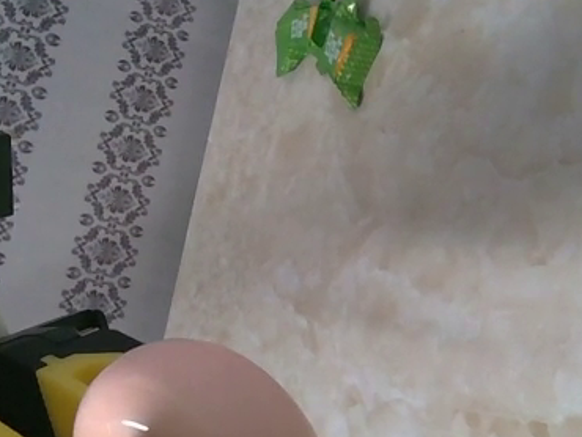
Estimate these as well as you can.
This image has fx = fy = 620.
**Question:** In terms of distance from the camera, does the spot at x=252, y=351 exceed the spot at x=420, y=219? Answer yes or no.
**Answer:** yes

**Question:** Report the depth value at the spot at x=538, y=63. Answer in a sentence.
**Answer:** Along the camera's viewing axis, the spot at x=538, y=63 is 11.3 inches out.

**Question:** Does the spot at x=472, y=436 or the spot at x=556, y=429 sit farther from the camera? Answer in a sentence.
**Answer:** Comparing the spot at x=556, y=429 and the spot at x=472, y=436, the more distant object is the spot at x=472, y=436.

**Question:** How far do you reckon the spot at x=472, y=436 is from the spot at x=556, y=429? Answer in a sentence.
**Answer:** The distance of the spot at x=472, y=436 from the spot at x=556, y=429 is about 1.8 inches.

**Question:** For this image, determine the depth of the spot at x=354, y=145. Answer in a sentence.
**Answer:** The spot at x=354, y=145 appears at a camera distance of 16.4 inches.

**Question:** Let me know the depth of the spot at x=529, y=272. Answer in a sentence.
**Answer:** The z-distance from the camera to the spot at x=529, y=272 is 10.2 inches.

